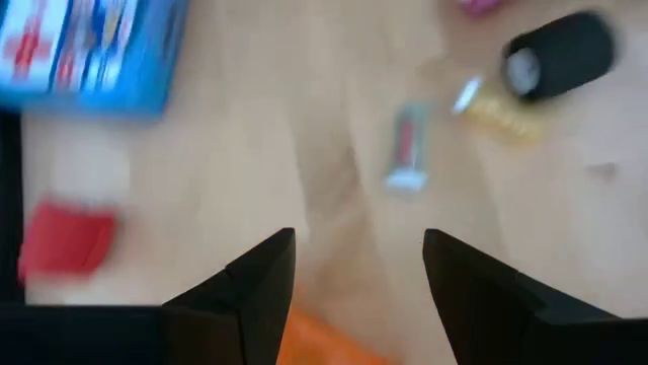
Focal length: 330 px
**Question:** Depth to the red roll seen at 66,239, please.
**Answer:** About 24.1 centimetres.

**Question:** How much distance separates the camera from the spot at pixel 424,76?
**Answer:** About 27.7 centimetres.

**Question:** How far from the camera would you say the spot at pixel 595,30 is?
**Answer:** About 22.0 centimetres.

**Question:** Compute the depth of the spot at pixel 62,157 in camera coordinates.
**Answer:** About 30.0 centimetres.

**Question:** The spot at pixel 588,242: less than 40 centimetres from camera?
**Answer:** Yep.

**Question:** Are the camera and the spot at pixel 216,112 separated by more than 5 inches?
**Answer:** Yep.

